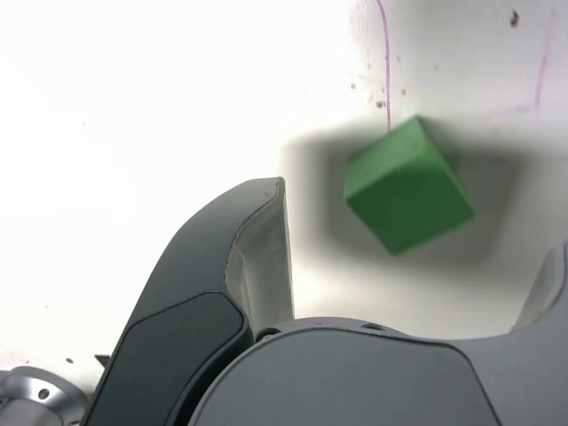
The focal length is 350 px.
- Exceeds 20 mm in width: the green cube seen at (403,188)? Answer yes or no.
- yes
